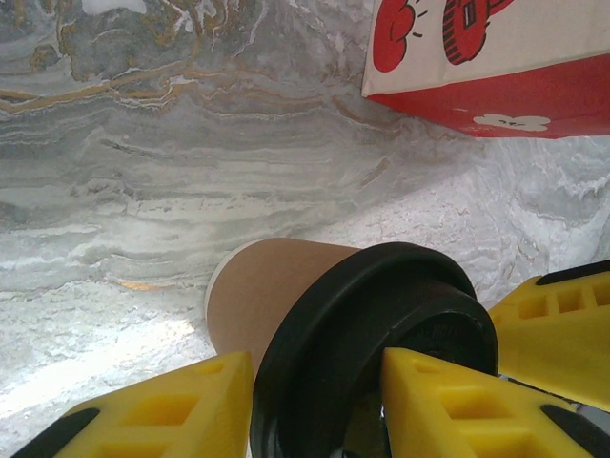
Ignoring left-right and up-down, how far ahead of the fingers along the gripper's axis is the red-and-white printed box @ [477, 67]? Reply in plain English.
The forward offset of the red-and-white printed box @ [477, 67] from the gripper's fingertips along the approach axis is 3.6 in.
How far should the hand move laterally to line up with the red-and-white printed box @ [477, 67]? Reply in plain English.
To be in line with the red-and-white printed box @ [477, 67], the fingertips should slide 2.5 in to the right.
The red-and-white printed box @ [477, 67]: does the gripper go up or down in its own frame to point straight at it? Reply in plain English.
For pointing at the red-and-white printed box @ [477, 67], the required vertical shift in the tool frame is up.
